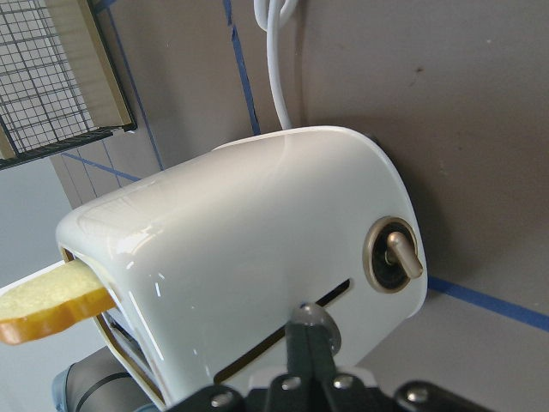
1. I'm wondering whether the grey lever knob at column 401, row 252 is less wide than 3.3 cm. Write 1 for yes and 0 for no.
1
